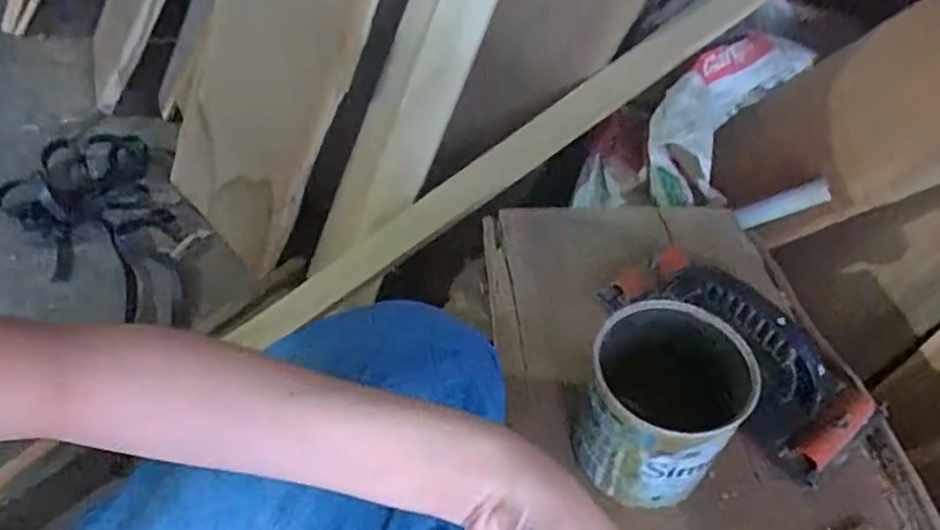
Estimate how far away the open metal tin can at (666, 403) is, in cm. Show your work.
Edge pixels: (666, 299), (666, 507)
True size: about 14.5 cm
Size in the image = 507 - 299 = 208 px
Focal length: about 650 px
Depth = focal length * true size / size in the image = 650 * 14.5 / 208 = 45.3 cm
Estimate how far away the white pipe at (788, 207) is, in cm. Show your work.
Edge pixels: (737, 221), (828, 188)
True size: about 11.0 cm
Size in the image = sqrt((828 - 737)^2 + (221 - 188)^2) = 97 px
Depth = focal length * true size / size in the image = 650 * 11.0 / 97 = 73.7 cm
